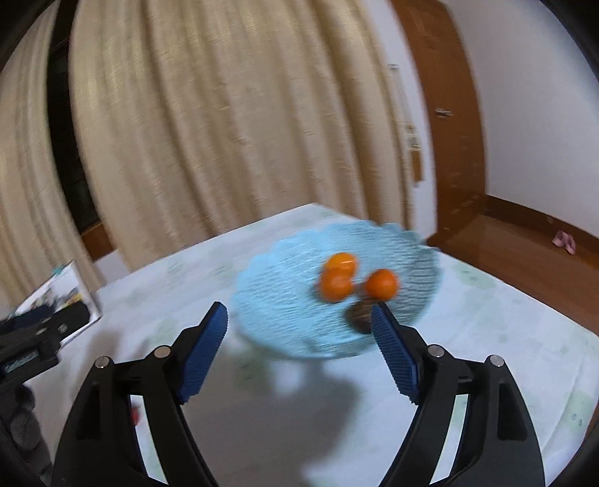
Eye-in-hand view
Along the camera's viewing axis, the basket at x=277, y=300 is 27.0 cm out.
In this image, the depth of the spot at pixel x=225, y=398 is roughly 17.4 cm.
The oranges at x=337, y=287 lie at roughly 24.0 cm from the camera.
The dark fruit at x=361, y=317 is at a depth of 19.9 cm.
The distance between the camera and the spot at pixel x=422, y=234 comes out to 132.5 cm.
